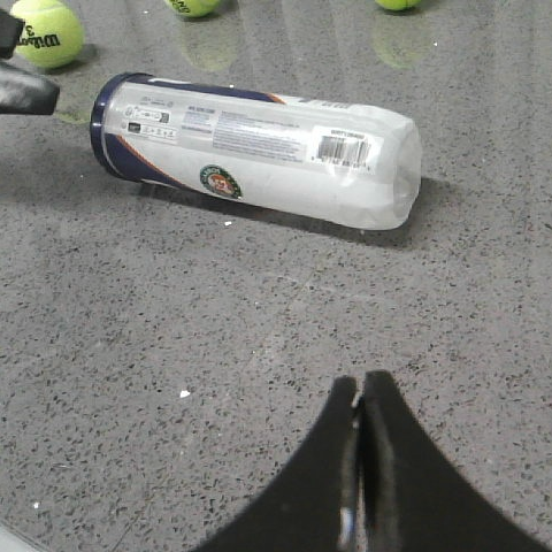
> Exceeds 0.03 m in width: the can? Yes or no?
yes
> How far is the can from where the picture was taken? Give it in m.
0.317 m
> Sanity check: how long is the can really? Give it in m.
0.222 m
